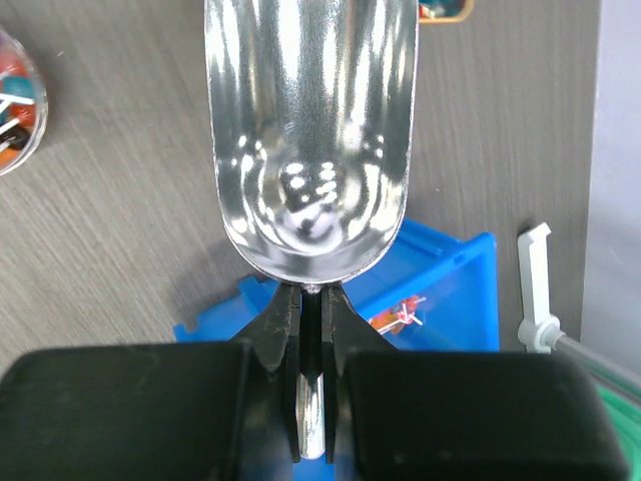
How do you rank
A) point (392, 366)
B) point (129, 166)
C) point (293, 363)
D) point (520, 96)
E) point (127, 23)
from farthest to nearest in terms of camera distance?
point (520, 96), point (129, 166), point (127, 23), point (293, 363), point (392, 366)

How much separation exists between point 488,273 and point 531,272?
241 mm

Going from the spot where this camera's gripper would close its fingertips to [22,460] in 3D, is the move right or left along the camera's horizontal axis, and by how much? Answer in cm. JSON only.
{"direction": "left", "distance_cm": 2.0}

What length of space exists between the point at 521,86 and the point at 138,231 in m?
0.402

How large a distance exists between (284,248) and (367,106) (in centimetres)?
5.0

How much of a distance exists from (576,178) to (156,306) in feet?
1.738

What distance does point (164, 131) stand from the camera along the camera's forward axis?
268 millimetres

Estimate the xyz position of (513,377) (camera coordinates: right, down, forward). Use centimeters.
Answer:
(1.6, 1.2, 3.3)

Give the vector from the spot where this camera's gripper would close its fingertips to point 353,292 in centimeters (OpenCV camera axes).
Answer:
(2.5, 2.0, 13.8)

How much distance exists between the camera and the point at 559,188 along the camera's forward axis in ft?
1.659

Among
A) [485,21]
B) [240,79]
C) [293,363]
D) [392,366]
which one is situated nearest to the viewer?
[392,366]

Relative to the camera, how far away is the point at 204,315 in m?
0.317

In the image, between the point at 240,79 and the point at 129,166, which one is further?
the point at 129,166

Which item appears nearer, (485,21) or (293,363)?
(293,363)

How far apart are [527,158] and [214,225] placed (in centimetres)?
36.8

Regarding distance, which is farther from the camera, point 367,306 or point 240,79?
point 367,306

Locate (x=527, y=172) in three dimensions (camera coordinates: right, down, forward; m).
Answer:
(0.245, -0.080, 0.465)

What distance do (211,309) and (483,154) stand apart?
319 mm

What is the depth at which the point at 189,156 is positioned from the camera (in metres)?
0.281

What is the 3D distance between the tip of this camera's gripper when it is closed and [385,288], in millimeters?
132

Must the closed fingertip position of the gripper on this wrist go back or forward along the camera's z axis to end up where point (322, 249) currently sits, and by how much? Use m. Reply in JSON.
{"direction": "back", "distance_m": 0.025}

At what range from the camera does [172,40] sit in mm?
253

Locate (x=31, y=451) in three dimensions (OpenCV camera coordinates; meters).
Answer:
(-0.022, 0.016, 0.029)

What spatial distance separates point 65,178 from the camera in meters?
0.249

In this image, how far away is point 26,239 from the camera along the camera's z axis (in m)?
0.250

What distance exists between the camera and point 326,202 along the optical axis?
12.3 centimetres

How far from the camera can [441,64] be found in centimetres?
35.8
